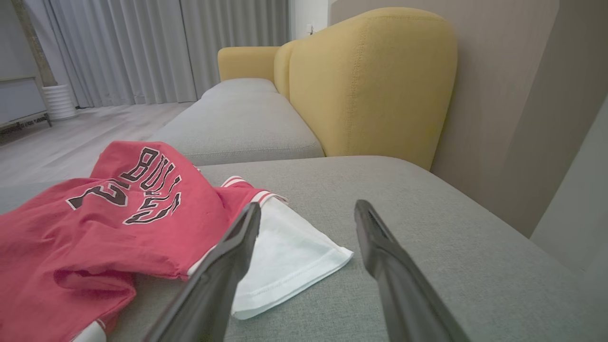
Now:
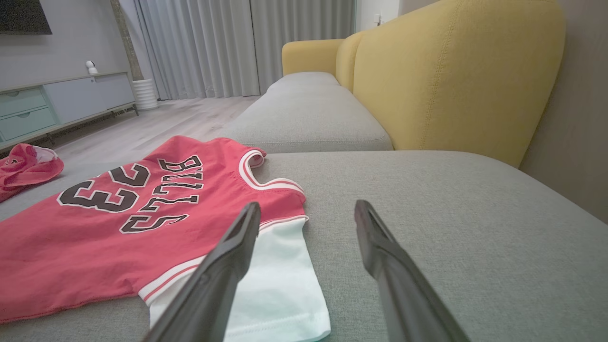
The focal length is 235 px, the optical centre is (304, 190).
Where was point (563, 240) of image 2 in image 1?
[451, 232]
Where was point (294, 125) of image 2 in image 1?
[224, 135]
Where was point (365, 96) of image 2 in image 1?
[300, 103]
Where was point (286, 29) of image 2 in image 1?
[221, 33]
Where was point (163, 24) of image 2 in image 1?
[80, 24]
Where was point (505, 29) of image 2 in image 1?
[407, 45]
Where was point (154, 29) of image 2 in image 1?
[68, 29]
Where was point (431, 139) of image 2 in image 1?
[354, 145]
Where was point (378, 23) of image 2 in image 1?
[310, 33]
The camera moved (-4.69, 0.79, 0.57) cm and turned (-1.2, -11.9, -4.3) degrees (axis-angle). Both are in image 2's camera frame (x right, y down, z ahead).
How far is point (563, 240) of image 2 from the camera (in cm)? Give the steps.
Match in image 1: (451, 232)
Lens distortion: too large to triangulate
Estimated depth ≈ 24.1 cm
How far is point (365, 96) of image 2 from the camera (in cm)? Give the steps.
Match in image 1: (300, 103)
Lens distortion: small
Corrected for the turn = (300, 103) rotated by (1.2, 11.9, 4.3) degrees = (356, 97)
Disparity in x = 356 − 365 = -9 px, too small to triangulate
Estimated depth ≈ 114.9 cm
